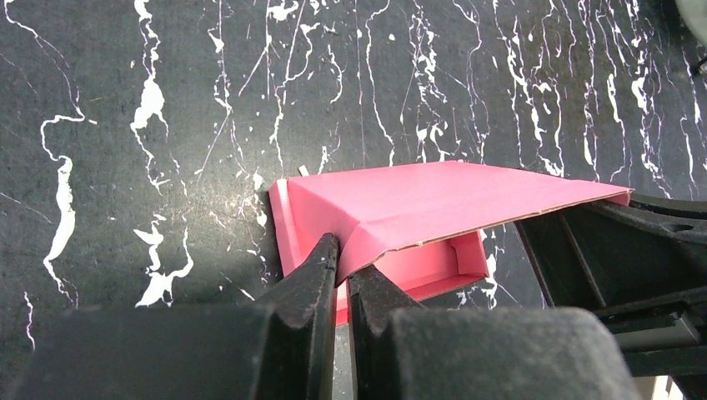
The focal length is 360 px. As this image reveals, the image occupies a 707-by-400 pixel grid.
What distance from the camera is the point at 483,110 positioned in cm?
29.1

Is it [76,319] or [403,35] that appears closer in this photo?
[76,319]

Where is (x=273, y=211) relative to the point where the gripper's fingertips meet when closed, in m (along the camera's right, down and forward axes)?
(-0.039, -0.013, 0.055)

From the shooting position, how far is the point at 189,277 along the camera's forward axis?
0.186 m

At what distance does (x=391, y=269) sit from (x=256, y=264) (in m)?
0.086

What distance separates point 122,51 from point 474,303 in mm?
271

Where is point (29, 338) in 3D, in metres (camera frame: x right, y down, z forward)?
(-0.140, 0.060, 0.157)

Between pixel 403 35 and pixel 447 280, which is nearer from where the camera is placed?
pixel 447 280

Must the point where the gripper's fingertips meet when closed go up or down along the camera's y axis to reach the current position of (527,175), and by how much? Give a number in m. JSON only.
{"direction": "up", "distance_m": 0.032}

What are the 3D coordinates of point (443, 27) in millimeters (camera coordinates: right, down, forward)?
(77, -139, 284)

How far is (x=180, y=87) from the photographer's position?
0.196 m

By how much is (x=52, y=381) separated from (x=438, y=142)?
26.2 cm

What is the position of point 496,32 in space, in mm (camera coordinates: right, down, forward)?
(129, -148, 309)

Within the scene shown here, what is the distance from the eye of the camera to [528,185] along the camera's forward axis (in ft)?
0.536

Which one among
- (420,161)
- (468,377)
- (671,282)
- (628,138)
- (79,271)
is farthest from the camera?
(628,138)

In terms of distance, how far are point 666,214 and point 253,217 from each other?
199 mm

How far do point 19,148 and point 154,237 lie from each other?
0.229 feet

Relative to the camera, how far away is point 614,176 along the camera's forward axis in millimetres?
357

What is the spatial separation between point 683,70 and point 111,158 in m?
0.619

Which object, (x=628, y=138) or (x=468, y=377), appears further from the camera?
(x=628, y=138)

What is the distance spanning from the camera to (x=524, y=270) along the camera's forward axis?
11.39 inches

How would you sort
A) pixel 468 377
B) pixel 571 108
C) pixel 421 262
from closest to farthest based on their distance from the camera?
pixel 468 377 < pixel 421 262 < pixel 571 108

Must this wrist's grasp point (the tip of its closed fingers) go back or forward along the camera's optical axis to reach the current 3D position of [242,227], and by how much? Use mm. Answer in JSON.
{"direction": "forward", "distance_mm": 51}

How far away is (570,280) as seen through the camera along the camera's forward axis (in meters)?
0.177

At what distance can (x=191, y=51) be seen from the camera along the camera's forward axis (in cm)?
20.0

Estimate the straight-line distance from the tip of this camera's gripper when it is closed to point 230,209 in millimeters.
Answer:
81

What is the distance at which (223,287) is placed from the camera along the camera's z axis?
193 mm
